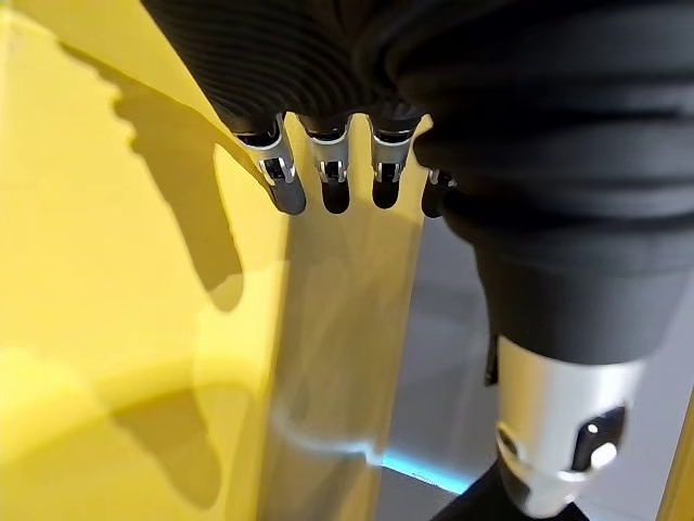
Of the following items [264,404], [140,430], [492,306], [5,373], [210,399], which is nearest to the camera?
[492,306]

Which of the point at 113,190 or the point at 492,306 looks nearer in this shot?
the point at 492,306

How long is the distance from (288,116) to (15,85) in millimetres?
126

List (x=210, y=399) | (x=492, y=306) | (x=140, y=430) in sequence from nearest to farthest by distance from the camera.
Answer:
(x=492, y=306)
(x=140, y=430)
(x=210, y=399)

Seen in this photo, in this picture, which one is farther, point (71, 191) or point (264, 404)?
point (264, 404)

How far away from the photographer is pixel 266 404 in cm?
20.1

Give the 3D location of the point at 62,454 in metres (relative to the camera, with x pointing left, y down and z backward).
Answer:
(0.100, 0.059, -0.115)

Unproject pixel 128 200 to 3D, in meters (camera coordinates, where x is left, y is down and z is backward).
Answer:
(0.081, -0.028, -0.121)

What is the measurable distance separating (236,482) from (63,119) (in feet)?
0.598

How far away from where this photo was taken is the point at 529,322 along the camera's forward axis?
2.30 inches

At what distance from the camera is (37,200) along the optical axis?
10.0 cm

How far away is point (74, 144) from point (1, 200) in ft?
0.084

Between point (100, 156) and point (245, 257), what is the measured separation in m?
0.073

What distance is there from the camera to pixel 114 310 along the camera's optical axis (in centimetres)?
12.4

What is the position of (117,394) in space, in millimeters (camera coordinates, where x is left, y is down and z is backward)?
(90, 43, -129)

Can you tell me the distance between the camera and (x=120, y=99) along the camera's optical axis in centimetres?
11.3

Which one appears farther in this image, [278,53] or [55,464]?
[55,464]

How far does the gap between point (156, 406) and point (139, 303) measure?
0.150ft

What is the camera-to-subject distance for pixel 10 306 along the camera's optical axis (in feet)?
0.324

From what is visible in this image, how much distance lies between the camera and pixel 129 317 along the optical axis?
0.423 ft

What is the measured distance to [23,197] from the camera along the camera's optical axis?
0.097 m

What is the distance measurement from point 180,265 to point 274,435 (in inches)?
4.98

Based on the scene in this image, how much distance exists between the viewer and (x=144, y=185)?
0.125 metres
